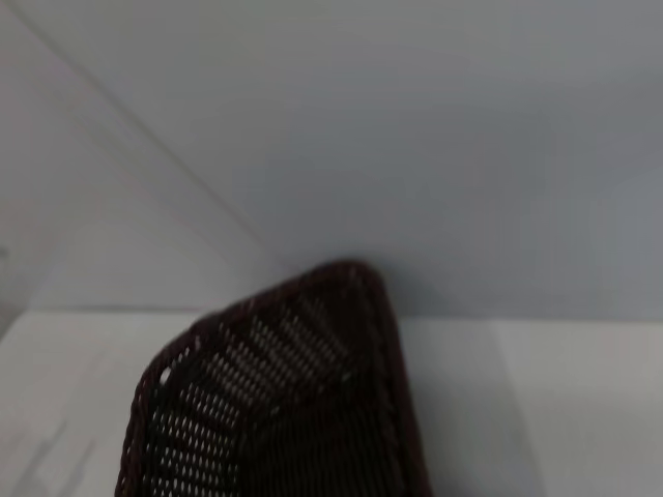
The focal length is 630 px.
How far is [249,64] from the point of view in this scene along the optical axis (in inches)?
13.30

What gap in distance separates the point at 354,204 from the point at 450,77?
123 millimetres

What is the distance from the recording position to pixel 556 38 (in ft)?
0.90

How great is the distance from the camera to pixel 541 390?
42.6cm

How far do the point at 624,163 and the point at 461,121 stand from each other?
0.08 metres

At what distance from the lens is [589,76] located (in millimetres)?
284

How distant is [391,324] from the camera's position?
39.9cm

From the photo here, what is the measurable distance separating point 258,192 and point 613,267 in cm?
23.3

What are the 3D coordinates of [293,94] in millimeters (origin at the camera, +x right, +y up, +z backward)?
(-25, 86, -346)

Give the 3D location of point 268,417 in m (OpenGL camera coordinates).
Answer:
(-0.058, -0.139, -0.520)

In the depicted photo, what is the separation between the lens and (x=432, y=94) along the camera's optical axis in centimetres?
31.7

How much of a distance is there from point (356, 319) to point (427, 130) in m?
0.18

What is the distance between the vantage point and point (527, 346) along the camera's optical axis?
0.45 meters

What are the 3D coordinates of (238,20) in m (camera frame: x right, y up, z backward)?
(-0.050, 0.115, -0.316)

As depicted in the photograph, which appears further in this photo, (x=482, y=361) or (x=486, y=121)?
(x=482, y=361)

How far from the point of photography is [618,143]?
1.014 ft

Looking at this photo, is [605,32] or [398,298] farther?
[398,298]

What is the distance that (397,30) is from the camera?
0.29m

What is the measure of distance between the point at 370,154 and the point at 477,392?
19.4cm

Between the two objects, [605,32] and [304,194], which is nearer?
[605,32]

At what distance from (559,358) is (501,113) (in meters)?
0.20
